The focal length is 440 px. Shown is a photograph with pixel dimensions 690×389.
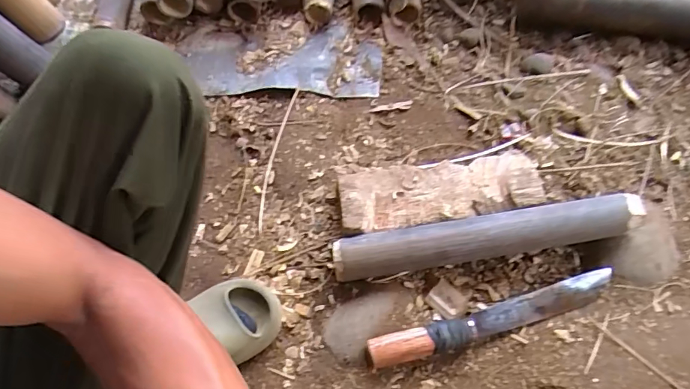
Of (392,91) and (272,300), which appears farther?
(392,91)

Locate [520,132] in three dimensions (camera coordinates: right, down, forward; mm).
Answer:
(288, -102, 730)

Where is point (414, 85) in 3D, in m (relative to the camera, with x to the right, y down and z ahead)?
(0.123, -0.192, 0.787)

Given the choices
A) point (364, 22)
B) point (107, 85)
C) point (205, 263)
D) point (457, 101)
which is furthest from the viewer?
point (364, 22)

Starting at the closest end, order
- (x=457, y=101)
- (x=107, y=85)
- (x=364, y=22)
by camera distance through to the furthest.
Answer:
1. (x=107, y=85)
2. (x=457, y=101)
3. (x=364, y=22)

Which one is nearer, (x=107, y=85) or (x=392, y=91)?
(x=107, y=85)

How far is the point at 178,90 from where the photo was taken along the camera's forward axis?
1.084ft

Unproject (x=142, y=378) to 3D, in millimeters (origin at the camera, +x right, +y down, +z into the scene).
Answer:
(-131, 119, 288)

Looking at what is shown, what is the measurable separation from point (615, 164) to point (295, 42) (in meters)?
0.59

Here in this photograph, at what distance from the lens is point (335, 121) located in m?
0.75

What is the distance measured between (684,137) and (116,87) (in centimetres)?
82.0

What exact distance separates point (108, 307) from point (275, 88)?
54.8cm

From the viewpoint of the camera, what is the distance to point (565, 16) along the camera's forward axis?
2.558ft

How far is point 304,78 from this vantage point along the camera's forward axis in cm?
78.2

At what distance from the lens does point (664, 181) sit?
0.68 m

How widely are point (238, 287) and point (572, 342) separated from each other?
451mm

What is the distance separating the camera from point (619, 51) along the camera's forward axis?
79.3 centimetres

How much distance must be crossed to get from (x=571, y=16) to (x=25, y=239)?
85.1 cm

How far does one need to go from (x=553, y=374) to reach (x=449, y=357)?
13.0 centimetres

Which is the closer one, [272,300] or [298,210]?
[272,300]

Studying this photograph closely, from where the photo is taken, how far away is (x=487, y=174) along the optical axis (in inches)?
26.43

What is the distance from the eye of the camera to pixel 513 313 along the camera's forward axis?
1.938 ft

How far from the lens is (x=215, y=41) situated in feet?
2.79
